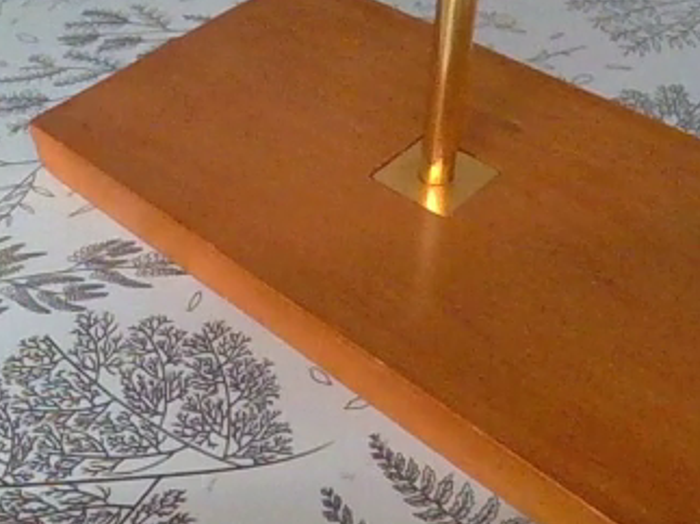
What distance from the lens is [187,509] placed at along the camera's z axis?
179 mm

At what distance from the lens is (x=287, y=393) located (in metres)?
0.20

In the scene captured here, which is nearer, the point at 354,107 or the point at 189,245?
the point at 189,245

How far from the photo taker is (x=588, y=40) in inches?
12.47

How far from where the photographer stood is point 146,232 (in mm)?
236

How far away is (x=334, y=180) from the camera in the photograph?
234 mm

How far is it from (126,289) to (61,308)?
0.059ft

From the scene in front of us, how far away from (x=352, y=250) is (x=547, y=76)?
3.76 inches

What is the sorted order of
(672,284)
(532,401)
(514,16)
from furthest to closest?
(514,16) > (672,284) > (532,401)

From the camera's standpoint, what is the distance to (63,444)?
19.1 cm

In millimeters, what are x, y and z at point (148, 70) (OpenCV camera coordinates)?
(-64, -60, 270)

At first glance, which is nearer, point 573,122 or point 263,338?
point 263,338

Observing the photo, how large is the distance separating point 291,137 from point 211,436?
94 millimetres

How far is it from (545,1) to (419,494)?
0.22 m

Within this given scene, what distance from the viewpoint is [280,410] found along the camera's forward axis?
199 millimetres

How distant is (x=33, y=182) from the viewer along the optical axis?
0.26 meters

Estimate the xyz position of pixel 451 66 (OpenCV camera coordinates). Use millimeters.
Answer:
(23, -46, 208)

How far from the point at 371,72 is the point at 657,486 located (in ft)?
0.51

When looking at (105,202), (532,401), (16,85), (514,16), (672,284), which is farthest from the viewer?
(514,16)

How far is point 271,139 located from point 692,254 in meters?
0.12

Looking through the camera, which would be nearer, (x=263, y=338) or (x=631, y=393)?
(x=631, y=393)

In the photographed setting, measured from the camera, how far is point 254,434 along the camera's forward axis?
0.637ft

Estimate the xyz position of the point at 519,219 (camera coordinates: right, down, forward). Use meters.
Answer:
(0.043, -0.010, 0.223)
